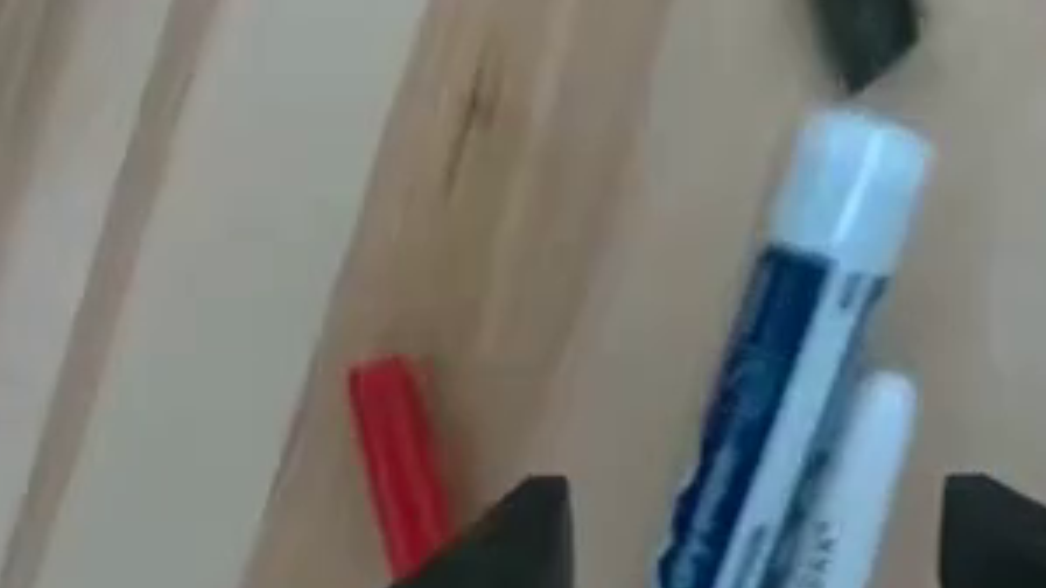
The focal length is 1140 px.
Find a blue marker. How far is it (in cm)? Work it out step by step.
Location: (858, 173)
Opposite edges: (673, 511), (789, 552)
Apparent span = √((789 − 673)² + (552 − 511)²) = 123 px
Actual span ≈ 1.6 cm
Depth = focal length × actual span ÷ apparent span = 1140 × 1.6 ÷ 123 = 14.8 cm
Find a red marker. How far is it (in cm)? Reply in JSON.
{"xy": [383, 383], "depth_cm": 16.8}
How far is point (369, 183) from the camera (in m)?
0.18
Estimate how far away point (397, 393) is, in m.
0.17
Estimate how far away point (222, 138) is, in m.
0.18
